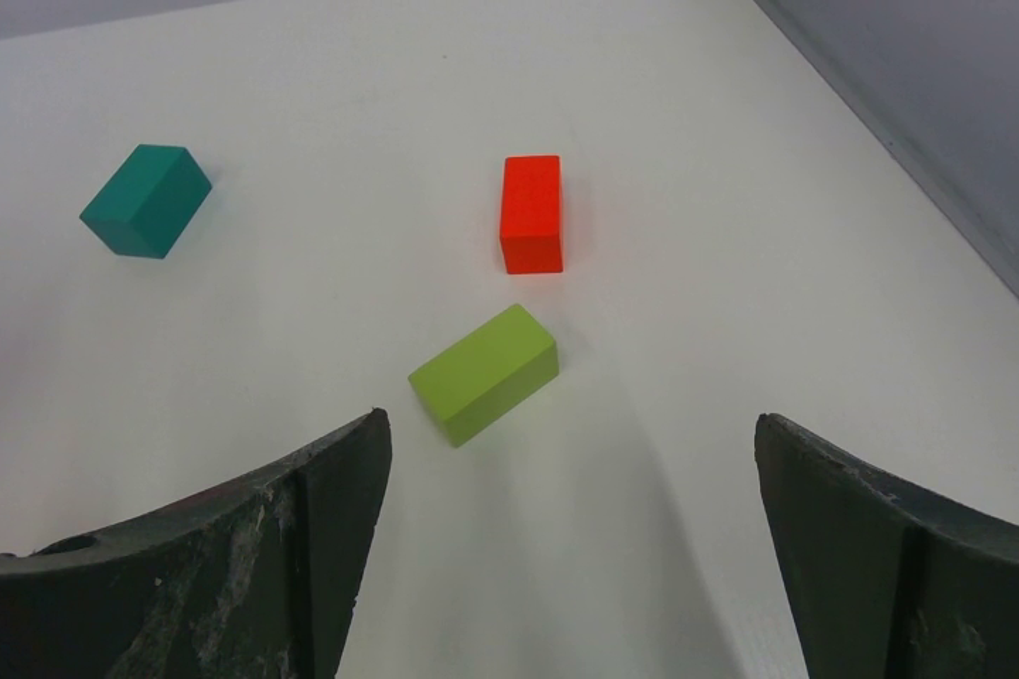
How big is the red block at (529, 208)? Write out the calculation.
Real span ≈ 5.3 cm
Opposite edges: (529, 157), (531, 272)
Span in pixels = sqrt((531 - 529)^2 + (272 - 157)^2) = 115 px
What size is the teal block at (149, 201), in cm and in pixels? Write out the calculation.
Real span ≈ 5.6 cm
Opposite edges: (111, 248), (189, 154)
Span in pixels = sqrt((189 - 111)^2 + (248 - 154)^2) = 122 px
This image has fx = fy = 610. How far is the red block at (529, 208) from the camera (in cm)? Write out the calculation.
Depth = focal length * real span / span in pixels = 610 * 5.3 / 115 = 28.1 cm
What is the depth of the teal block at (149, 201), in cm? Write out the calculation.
Depth = focal length * real span / span in pixels = 610 * 5.6 / 122 = 28.0 cm
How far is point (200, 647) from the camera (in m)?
0.074
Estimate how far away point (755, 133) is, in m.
0.324
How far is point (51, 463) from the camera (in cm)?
22.8
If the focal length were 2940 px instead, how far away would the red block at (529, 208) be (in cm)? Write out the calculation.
Depth = focal length * real span / span in pixels = 2940 * 5.3 / 115 = 135.5 cm
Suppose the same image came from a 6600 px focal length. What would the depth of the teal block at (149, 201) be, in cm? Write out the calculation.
Depth = focal length * real span / span in pixels = 6600 * 5.6 / 122 = 303.0 cm
